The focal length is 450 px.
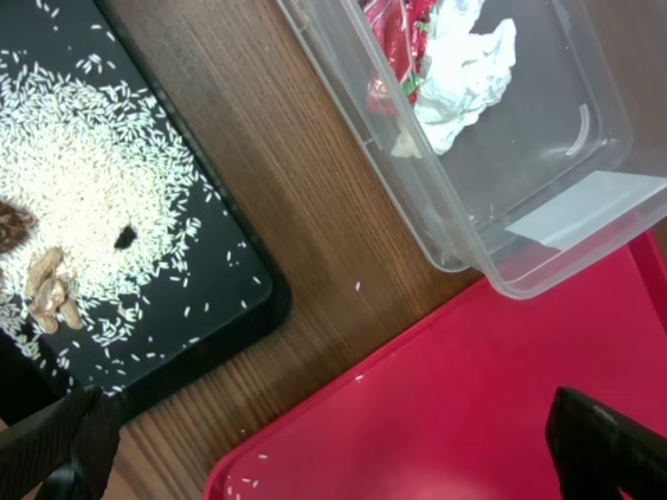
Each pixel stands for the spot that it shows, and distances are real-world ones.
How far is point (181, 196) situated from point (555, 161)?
275 mm

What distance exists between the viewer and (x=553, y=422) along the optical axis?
9.3 cm

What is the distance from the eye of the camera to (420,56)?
279 millimetres

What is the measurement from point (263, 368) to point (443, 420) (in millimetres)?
155

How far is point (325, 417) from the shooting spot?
0.345m

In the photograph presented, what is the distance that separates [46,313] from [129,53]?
0.174 meters

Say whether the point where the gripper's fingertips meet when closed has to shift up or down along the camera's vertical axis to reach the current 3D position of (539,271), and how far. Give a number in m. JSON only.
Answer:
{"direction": "up", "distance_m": 0.022}

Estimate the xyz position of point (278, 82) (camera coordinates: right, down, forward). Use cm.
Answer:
(-3.6, -11.1, 29.9)

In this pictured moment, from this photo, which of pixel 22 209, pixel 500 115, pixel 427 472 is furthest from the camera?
pixel 427 472

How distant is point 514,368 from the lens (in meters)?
0.371

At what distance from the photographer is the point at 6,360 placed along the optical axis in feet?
0.956

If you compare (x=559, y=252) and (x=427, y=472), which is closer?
(x=559, y=252)

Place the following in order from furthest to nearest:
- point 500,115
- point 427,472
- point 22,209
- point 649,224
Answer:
point 427,472
point 500,115
point 22,209
point 649,224

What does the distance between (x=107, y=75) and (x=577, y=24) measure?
0.325 meters

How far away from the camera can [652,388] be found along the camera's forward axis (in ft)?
1.324

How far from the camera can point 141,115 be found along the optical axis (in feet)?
0.932

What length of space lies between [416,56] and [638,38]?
0.149 m

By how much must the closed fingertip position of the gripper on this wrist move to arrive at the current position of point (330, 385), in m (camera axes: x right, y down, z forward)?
(-0.002, 0.068, 0.245)

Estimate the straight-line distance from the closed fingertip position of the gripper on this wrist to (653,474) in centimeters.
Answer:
5.6

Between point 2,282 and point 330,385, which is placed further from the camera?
point 330,385

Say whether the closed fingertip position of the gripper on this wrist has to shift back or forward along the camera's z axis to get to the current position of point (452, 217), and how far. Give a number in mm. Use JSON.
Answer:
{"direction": "forward", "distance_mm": 146}

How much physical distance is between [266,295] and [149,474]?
15.8 cm

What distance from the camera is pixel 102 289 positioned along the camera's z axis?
0.972ft

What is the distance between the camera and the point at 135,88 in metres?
0.281

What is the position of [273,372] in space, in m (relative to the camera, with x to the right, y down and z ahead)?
(-0.045, 0.091, 0.332)

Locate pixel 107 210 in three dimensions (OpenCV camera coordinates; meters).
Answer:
(-0.145, -0.025, 0.289)
